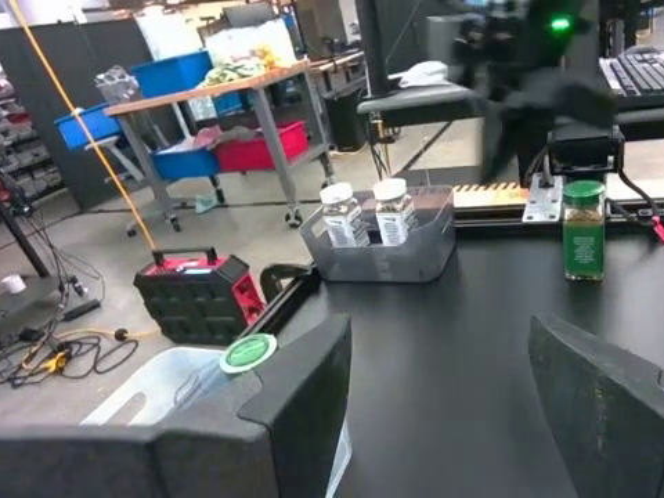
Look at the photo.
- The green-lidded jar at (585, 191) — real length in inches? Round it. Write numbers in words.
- Four inches.
